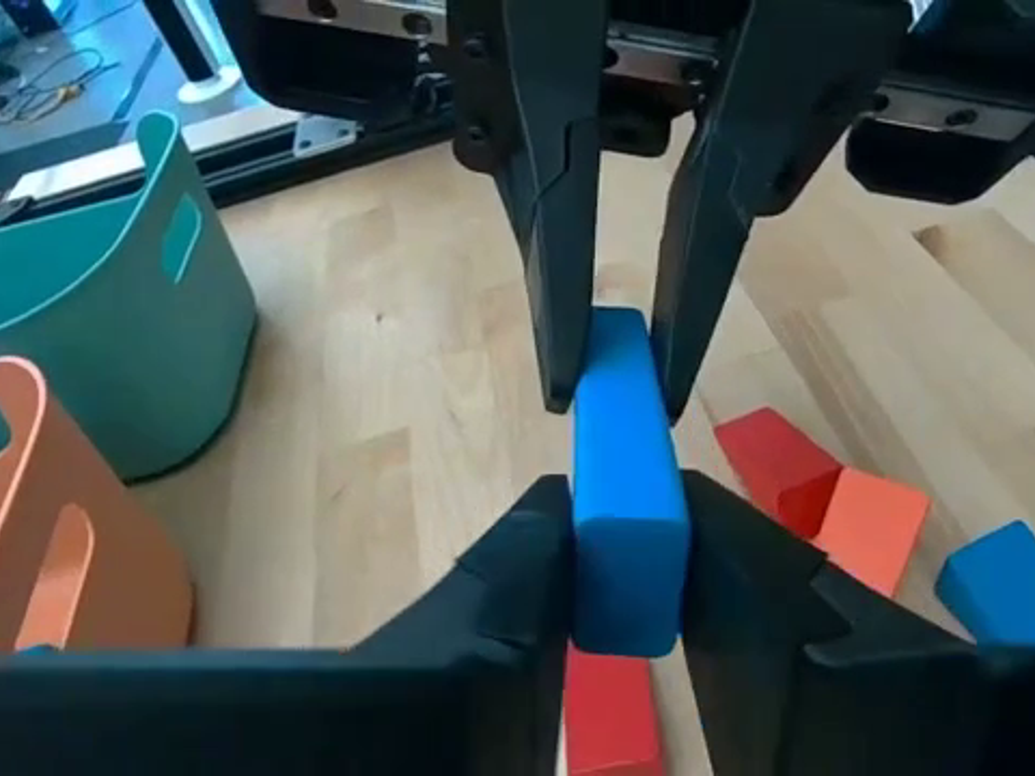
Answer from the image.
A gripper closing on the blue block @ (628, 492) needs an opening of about 0.014 m.
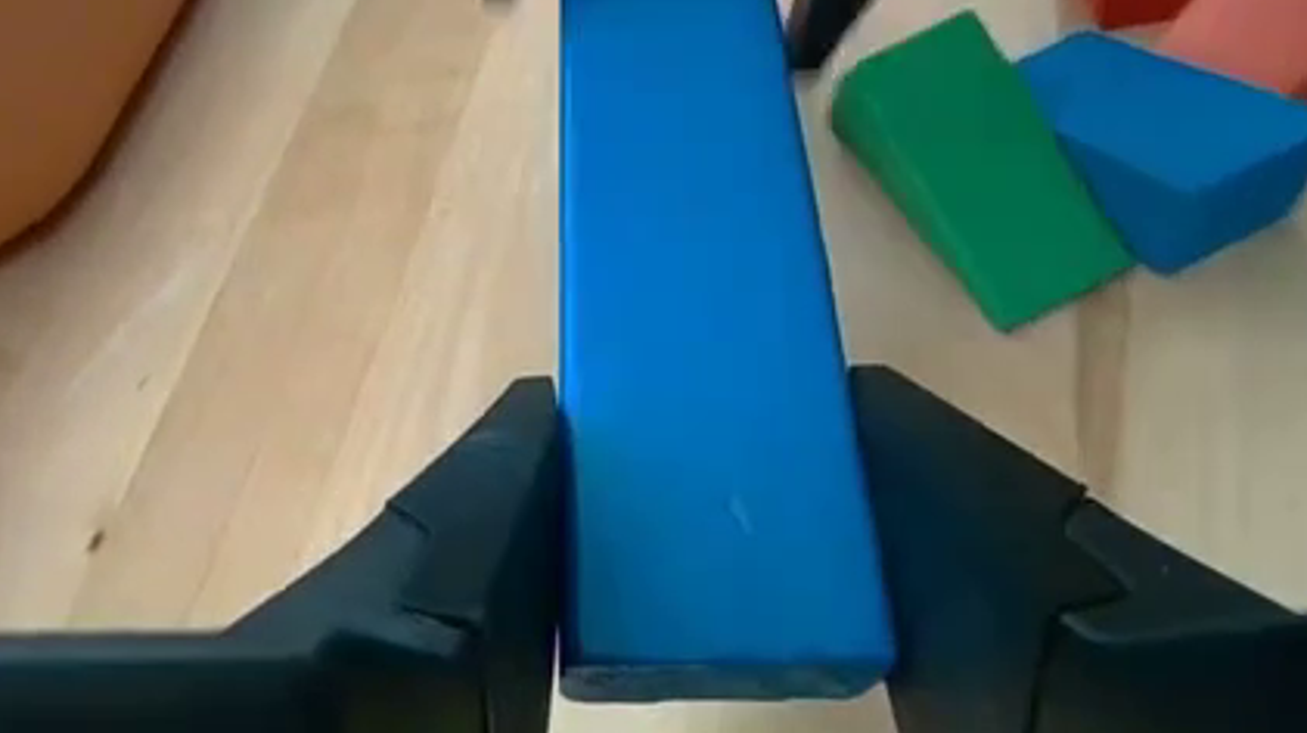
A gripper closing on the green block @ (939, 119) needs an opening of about 0.033 m.
